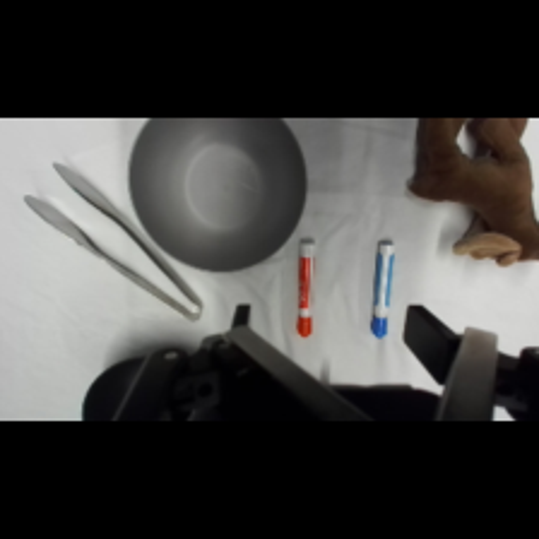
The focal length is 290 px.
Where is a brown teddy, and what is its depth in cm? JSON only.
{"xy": [499, 184], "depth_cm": 32.1}
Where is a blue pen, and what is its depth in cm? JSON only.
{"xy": [386, 253], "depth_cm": 36.6}
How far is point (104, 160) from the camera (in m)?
0.338
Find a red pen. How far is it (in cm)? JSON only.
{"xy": [306, 246], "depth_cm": 36.0}
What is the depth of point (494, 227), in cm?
34.6
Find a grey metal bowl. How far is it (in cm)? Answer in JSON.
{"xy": [215, 193], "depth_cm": 34.8}
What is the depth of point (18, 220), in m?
0.350
